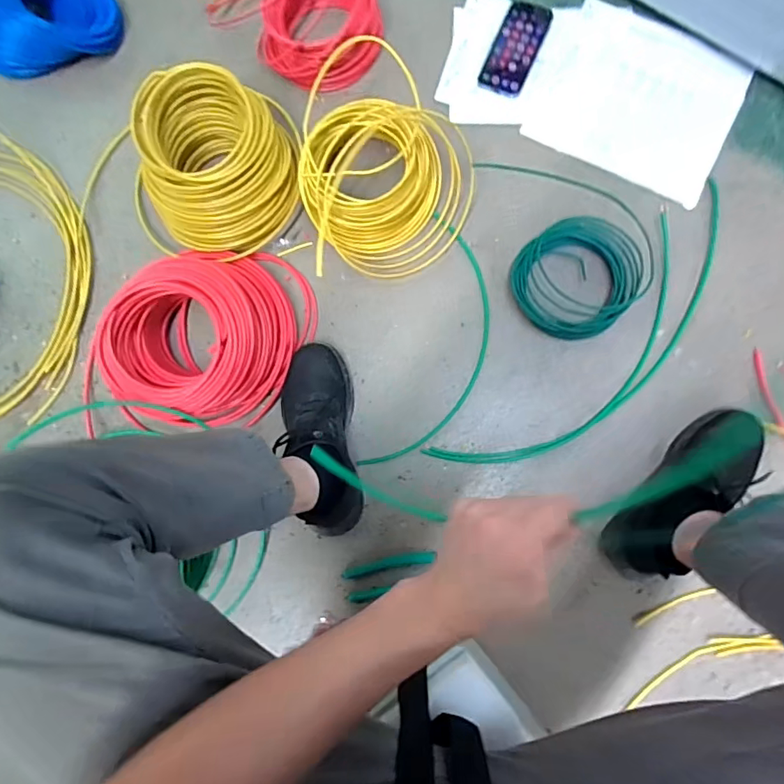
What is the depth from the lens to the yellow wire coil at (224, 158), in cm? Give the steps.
Edges: (211, 63), (211, 252)
True size across the view ≈ 28.9 cm
Apparent size = 252 - 63 = 189 px
Focal length ≈ 500 px
Depth = focal length × true size / apparent size = 500 × 28.9 / 189 = 76.5 cm
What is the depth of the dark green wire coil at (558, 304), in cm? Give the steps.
Edges: (529, 323), (623, 230)
True size across the view ≈ 19.9 cm
Apparent size = √((623 - 529)² + (323 - 230)²) = 132 px
Depth = focal length × true size / apparent size = 500 × 19.9 / 132 = 75.4 cm
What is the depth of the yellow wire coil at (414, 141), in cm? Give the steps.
Edges: (379, 37), (379, 279)
True size across the view ≈ 35.7 cm
Apparent size = 279 - 37 = 242 px
Depth = focal length × true size / apparent size = 500 × 35.7 / 242 = 73.8 cm
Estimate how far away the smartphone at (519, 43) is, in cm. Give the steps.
Edges: (534, 4), (494, 92)
True size across the view ≈ 16.0 cm
Apparent size = √((534 - 494)² + (92 - 4)²) = 97 px
Depth = focal length × true size / apparent size = 500 × 16.0 / 97 = 82.5 cm
